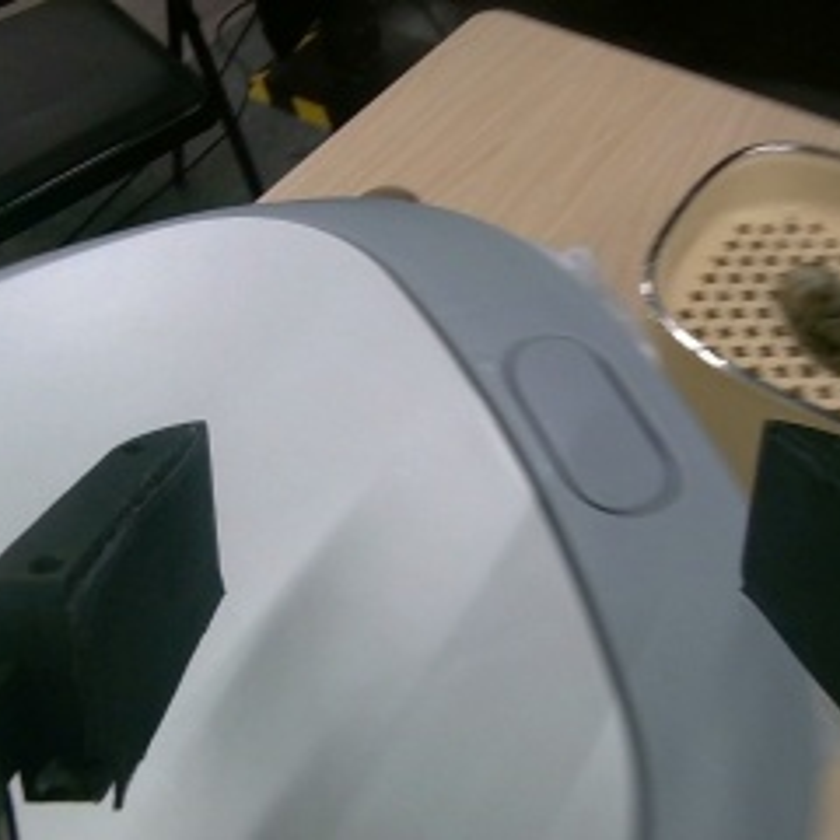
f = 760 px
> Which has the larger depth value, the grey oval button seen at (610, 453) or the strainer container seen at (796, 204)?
The strainer container is further.
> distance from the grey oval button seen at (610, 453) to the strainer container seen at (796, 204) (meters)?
I'd say 0.290 meters.
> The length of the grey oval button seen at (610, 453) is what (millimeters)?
42 millimeters or so.
